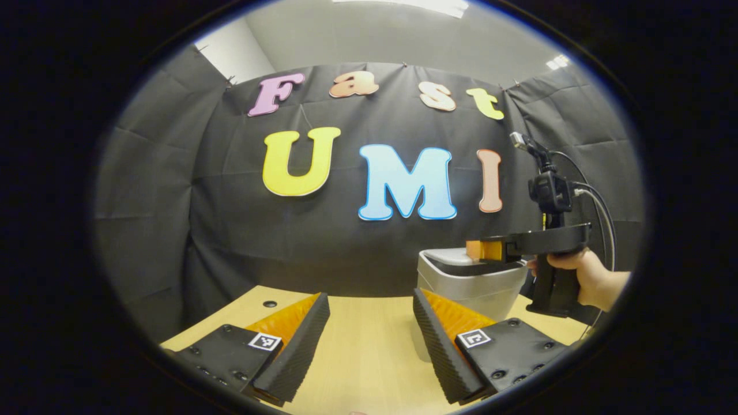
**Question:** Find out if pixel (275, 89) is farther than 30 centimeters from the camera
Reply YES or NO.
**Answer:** YES.

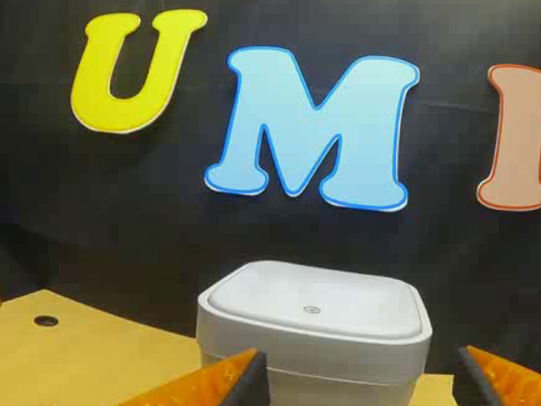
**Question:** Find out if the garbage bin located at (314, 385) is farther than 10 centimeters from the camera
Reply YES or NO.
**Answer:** YES.

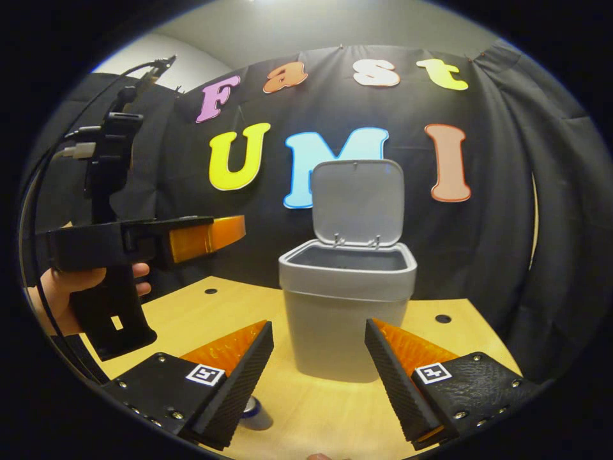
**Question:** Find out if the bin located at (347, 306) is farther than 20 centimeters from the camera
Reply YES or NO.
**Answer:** YES.

